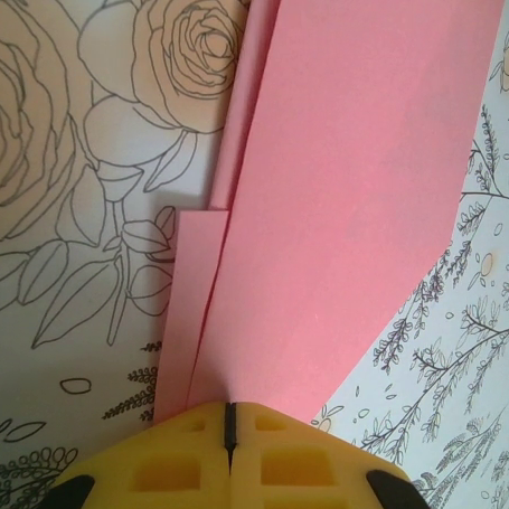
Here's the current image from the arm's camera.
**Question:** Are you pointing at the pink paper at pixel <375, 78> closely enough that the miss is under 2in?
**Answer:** No

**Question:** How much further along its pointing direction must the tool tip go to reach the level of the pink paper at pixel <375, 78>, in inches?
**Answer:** 1.6in

